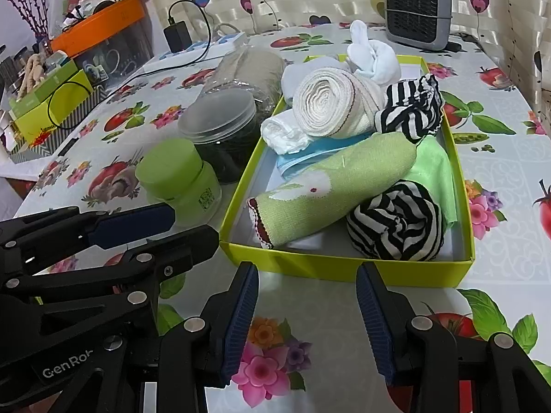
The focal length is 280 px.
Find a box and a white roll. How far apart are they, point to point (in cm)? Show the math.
Box: at (344, 265), depth ≈ 15.2 cm
White roll: at (281, 134), depth ≈ 21.1 cm
Difference across the image ≈ 9.4 cm
Depth difference = 21.1 - 15.2 = 5.9 cm
Distance = sqrt(difference across the image^2 + depth difference^2) = sqrt(9.4^2 + 5.9^2) = 11.1 cm
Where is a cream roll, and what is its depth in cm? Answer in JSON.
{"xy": [334, 106], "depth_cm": 17.3}
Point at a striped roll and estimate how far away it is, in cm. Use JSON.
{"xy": [397, 228], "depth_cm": 15.0}
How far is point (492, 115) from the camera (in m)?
0.261
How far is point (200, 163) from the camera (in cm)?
19.9
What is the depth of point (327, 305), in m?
0.165
